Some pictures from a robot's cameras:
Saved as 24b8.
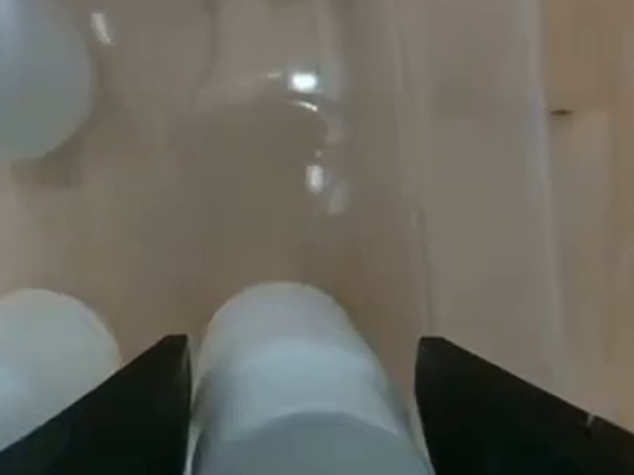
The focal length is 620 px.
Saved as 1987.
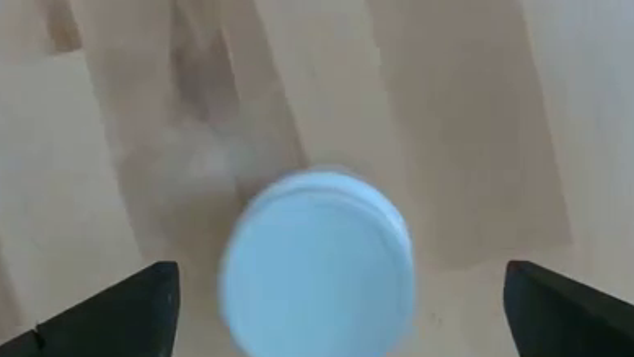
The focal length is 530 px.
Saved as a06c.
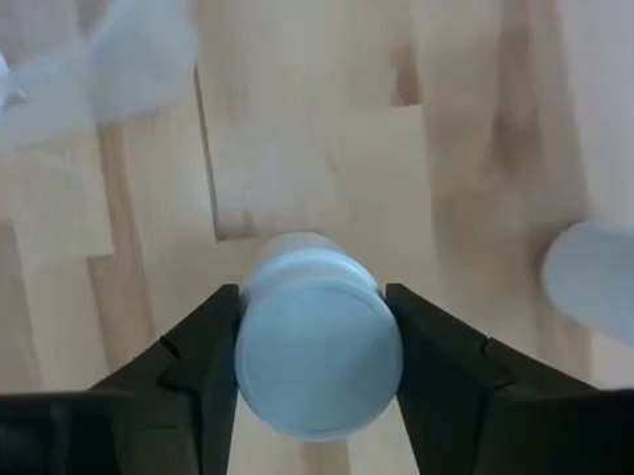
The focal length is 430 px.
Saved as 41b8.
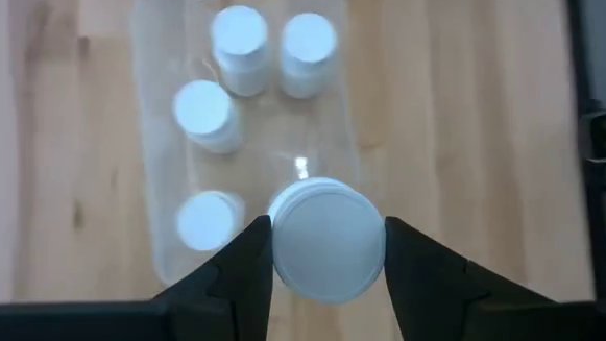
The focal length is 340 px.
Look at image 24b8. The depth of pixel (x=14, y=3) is 8.9cm.
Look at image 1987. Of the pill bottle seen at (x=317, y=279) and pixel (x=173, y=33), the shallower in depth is the pill bottle seen at (x=317, y=279).
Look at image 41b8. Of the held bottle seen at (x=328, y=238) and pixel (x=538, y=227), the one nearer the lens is the held bottle seen at (x=328, y=238).
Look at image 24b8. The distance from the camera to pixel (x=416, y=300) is 16.5cm.
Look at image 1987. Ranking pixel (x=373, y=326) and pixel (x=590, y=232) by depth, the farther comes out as pixel (x=590, y=232).
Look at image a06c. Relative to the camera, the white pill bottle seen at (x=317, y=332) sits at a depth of 8.7cm.
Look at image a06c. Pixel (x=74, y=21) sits 16.3cm from the camera.
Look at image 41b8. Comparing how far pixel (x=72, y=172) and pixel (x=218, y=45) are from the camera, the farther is pixel (x=72, y=172).
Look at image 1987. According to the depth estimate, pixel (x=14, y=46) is 16.4cm from the camera.
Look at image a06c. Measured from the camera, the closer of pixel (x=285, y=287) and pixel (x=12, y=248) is pixel (x=285, y=287).
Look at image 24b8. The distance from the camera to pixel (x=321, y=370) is 10.2cm.
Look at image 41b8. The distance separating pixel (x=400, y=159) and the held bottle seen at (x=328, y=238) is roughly 21.5cm.
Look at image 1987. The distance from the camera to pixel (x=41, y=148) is 16.5cm.
